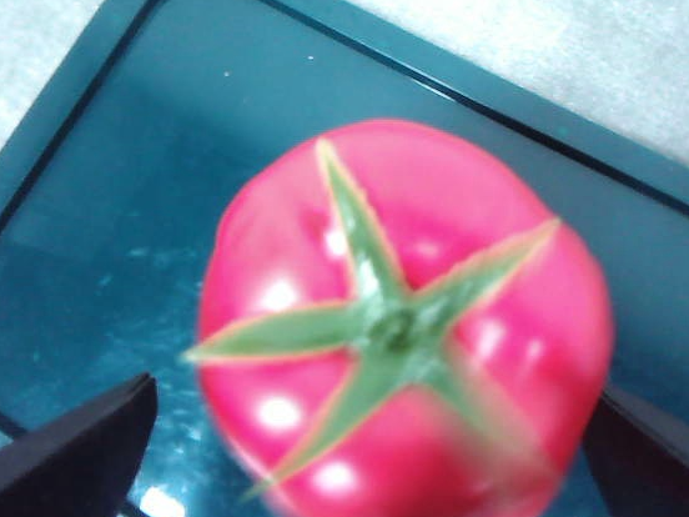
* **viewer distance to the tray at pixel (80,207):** 6.4 in
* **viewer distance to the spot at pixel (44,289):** 6.3 in
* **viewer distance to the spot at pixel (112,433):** 4.2 in
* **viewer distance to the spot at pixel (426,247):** 3.4 in
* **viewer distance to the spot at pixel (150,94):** 6.6 in
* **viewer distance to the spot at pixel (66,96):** 6.5 in
